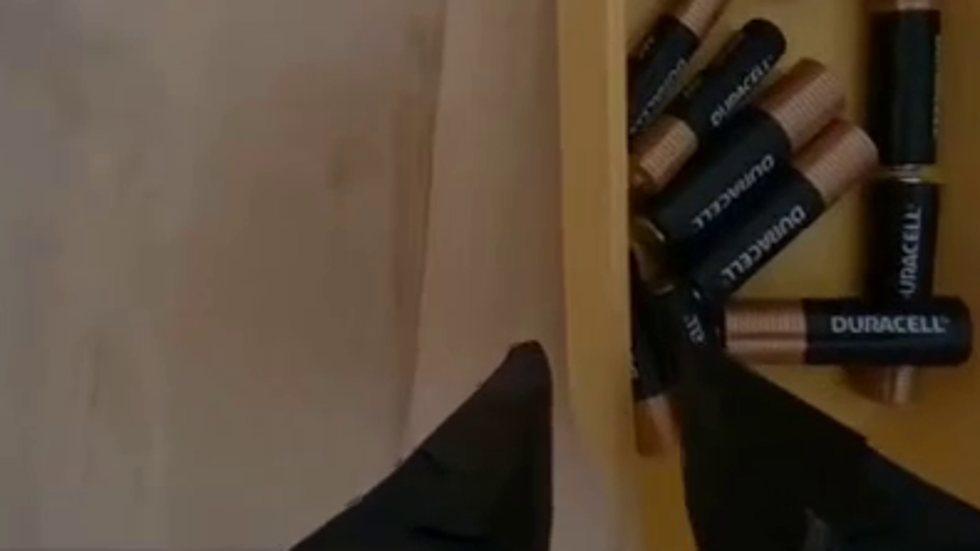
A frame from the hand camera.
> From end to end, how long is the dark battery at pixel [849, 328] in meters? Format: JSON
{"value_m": 0.051}
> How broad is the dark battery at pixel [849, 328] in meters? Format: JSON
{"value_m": 0.013}
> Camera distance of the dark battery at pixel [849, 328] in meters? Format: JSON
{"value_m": 0.160}
